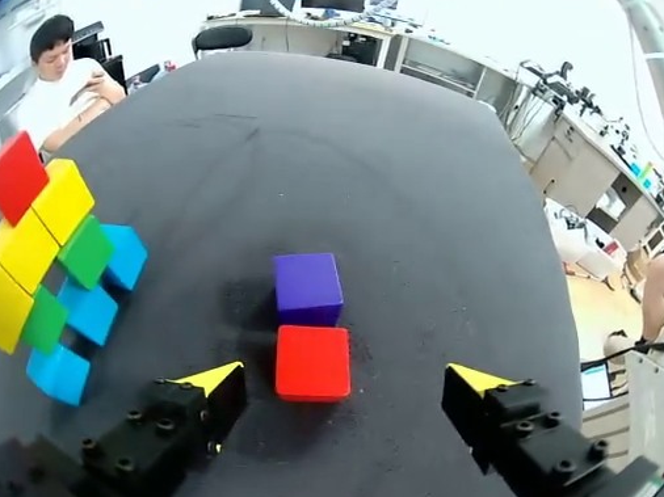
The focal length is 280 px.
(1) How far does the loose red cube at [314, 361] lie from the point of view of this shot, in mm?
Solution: 108 mm
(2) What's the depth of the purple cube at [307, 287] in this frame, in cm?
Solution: 12.9 cm
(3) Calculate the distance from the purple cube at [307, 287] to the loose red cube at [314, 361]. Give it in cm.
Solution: 3.5 cm
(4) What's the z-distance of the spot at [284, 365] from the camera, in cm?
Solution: 10.6 cm
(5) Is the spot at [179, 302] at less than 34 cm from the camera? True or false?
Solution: True
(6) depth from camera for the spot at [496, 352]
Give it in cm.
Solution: 14.8 cm
